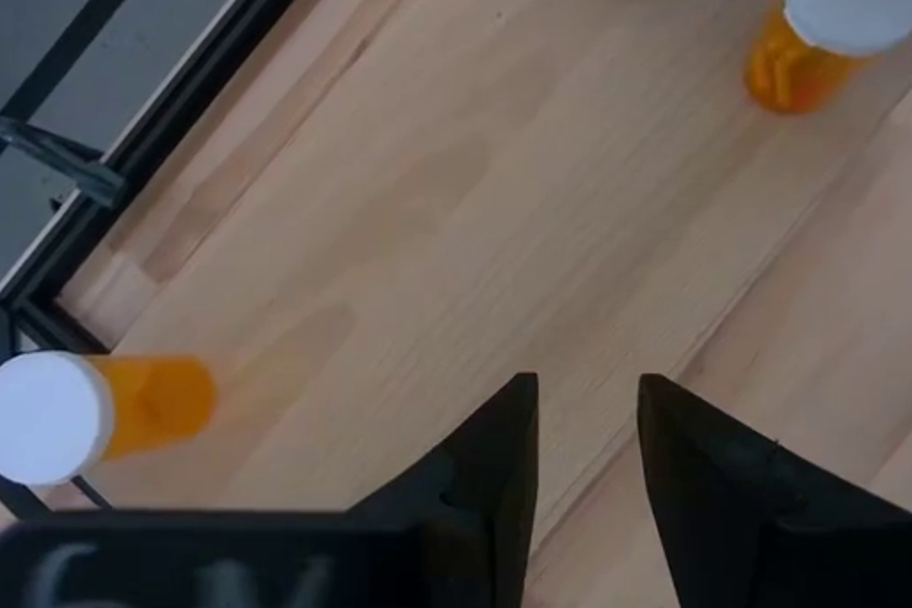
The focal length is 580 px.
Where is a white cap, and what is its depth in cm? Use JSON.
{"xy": [47, 408], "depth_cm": 19.2}
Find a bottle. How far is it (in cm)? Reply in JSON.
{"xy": [841, 22], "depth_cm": 17.9}
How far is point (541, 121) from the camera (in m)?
0.251
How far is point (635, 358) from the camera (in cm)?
24.3
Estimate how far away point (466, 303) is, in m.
0.249
